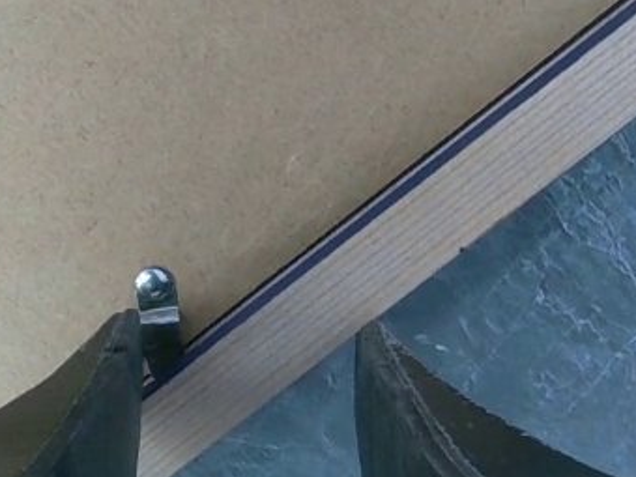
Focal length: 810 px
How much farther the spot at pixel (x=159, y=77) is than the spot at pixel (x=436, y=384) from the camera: 32 mm.
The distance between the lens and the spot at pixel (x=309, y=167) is 149 mm.
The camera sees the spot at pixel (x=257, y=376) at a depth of 148 mm.
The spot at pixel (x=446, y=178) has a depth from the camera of 144 mm.
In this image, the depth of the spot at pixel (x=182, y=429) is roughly 148 mm.
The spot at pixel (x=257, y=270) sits 152 mm from the camera.
